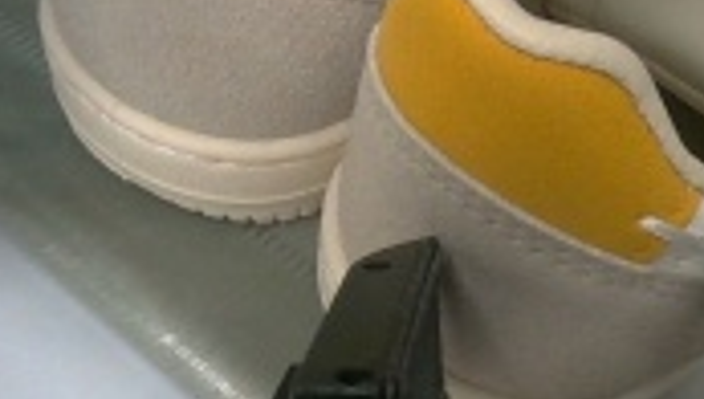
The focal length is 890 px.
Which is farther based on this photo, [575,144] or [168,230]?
[168,230]

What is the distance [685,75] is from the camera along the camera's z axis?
0.100 metres

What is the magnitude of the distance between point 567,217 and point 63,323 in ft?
0.293

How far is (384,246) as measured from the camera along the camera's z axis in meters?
0.106

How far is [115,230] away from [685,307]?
3.64 inches

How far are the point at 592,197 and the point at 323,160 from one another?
0.194 ft

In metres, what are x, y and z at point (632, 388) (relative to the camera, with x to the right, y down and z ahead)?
(0.035, 0.024, 0.107)

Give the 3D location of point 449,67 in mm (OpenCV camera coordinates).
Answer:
(10, -13, 89)

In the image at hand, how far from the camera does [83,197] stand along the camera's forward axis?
15.3 centimetres

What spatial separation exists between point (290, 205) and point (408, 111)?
0.057m

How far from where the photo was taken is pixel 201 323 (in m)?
0.141

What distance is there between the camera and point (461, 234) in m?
0.095

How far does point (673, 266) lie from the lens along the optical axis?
9.0 centimetres

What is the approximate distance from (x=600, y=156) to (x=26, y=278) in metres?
0.100

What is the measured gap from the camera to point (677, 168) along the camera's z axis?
86 millimetres

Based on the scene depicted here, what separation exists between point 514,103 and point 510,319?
2.6cm

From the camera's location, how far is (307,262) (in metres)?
0.147

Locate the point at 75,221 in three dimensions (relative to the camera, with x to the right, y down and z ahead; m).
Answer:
(-0.043, 0.004, 0.150)

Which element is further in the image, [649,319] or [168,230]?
[168,230]

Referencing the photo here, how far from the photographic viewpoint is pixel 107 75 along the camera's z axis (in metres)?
0.138
